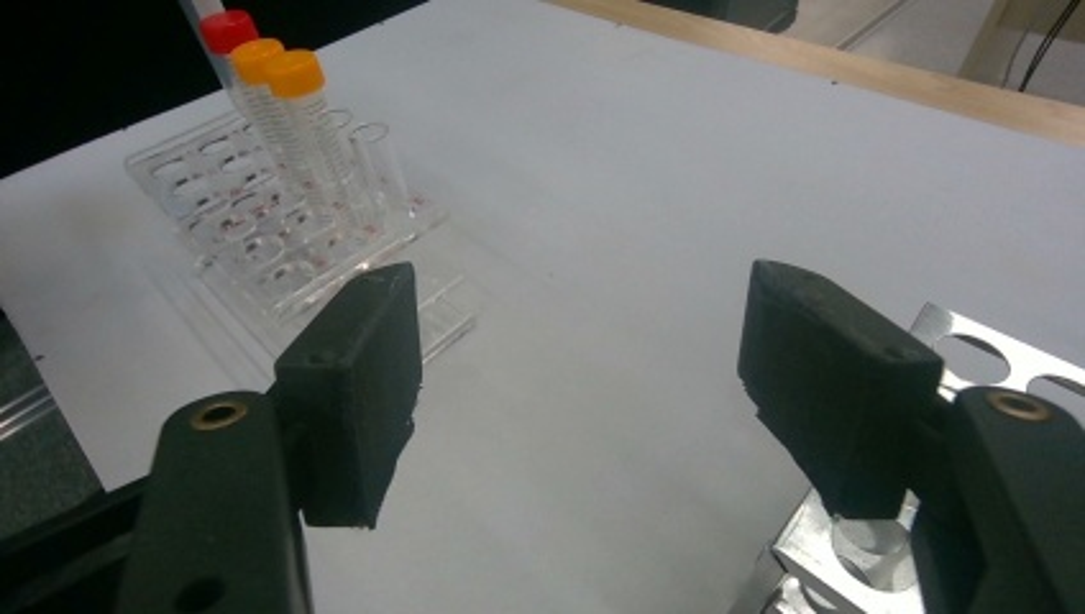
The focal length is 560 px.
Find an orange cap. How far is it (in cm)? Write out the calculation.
Pixel: (293, 70)
Edges: (270, 82), (319, 65)
Size in pixels = √((319 - 270)² + (82 - 65)²) = 52 px
Real size ≈ 1.9 cm
Distance from the camera = focal length × real size / size in pixels = 560 × 1.9 / 52 = 20.5 cm
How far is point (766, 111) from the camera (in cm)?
39.6
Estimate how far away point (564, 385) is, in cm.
25.1
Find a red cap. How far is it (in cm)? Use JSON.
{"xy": [229, 29], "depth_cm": 23.3}
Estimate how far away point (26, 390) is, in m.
1.171
